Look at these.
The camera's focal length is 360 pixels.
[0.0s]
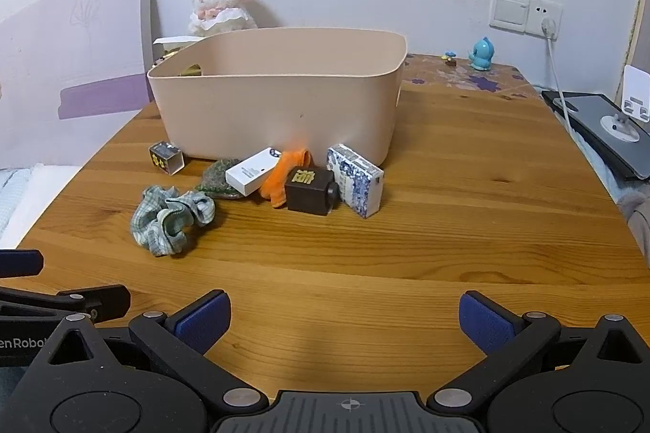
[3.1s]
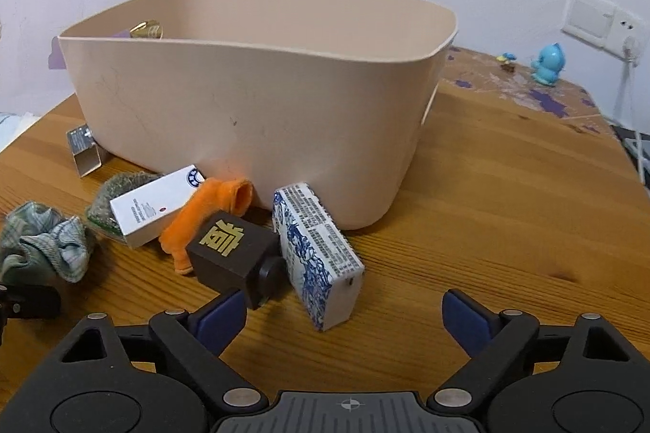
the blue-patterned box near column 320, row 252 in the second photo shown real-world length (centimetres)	7.2
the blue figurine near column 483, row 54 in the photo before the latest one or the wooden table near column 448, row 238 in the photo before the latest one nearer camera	wooden table
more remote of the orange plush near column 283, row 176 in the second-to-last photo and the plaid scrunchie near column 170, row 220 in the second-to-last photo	orange plush
